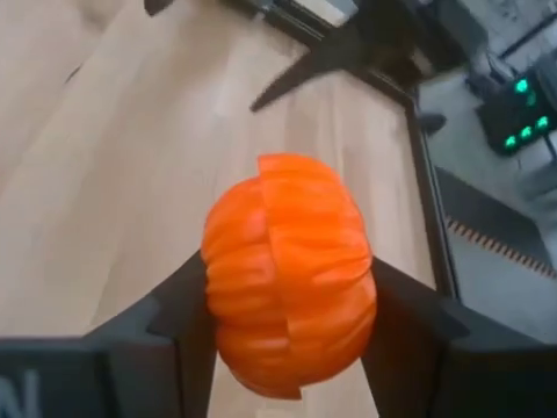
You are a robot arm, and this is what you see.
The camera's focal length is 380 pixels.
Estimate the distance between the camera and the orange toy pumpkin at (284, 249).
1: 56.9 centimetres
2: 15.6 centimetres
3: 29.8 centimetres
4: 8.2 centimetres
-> 4
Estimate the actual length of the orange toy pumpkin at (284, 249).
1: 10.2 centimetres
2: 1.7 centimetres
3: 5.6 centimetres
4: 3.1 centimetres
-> 3
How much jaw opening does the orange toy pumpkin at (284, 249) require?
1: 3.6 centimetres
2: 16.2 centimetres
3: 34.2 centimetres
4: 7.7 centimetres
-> 1
